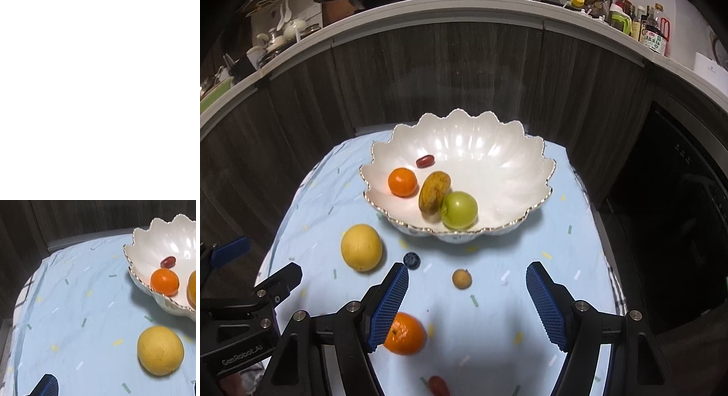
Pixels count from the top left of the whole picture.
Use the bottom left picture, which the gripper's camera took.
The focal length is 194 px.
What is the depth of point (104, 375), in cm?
24.2
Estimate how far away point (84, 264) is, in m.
0.38
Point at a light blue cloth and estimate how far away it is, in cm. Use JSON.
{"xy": [78, 331], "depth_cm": 28.4}
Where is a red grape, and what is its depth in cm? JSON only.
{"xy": [168, 262], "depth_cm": 33.7}
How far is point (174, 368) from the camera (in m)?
0.22
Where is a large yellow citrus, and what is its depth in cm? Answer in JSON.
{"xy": [160, 350], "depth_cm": 20.8}
